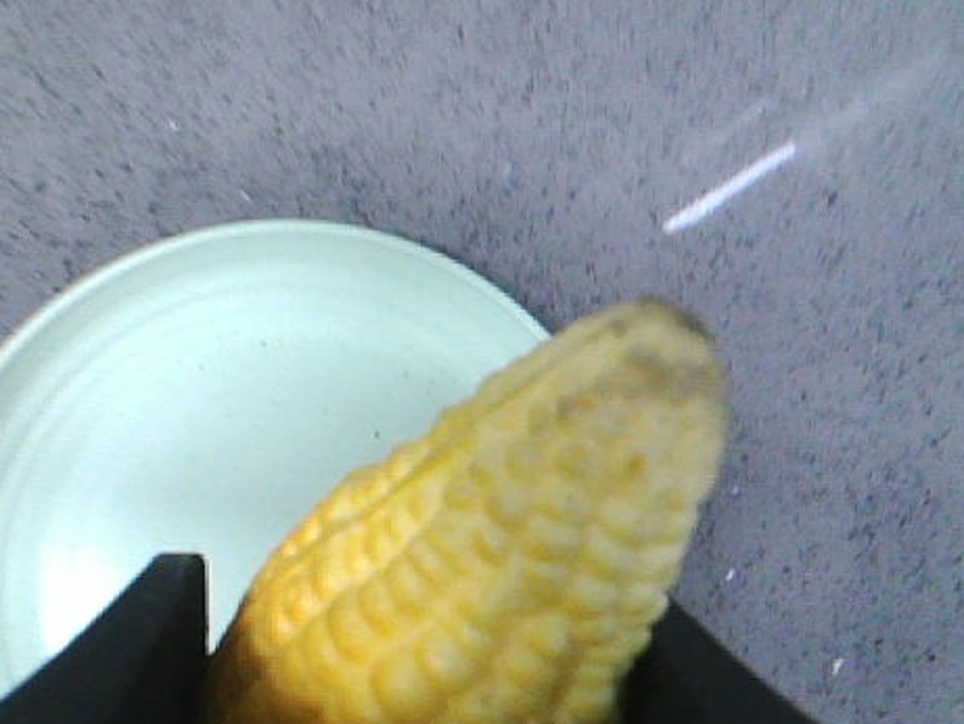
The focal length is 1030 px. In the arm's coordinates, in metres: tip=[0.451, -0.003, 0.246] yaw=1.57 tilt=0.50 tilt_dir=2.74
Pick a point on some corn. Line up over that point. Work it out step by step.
Corn: at (423, 660)
Where the gripper would land: (407, 632)
Offset right in the picture ≈ -0.005 m
Offset up in the picture ≈ 0.002 m
Picture right, in the arm's axes = (cos(yaw), sin(yaw)) = (cos(1.57), sin(1.57)) = (0.001, 1.000)
Picture up, in the arm's axes = (-sin(yaw), cos(yaw)) = (-1.000, 0.001)
Move = offset right × picture right + offset up × picture up = -0.005 × (0.001, 1.000) + 0.002 × (-1.000, 0.001) = (-0.002, -0.005) m
Goal = tip + move = (0.451, -0.003) + (-0.002, -0.005) = (0.449, -0.008) m
Length of the move = √((-0.002)² + (-0.005)²) = 0.005 m
Already lined up (within 0.02 m)? 0.005 < 0.02, so yes
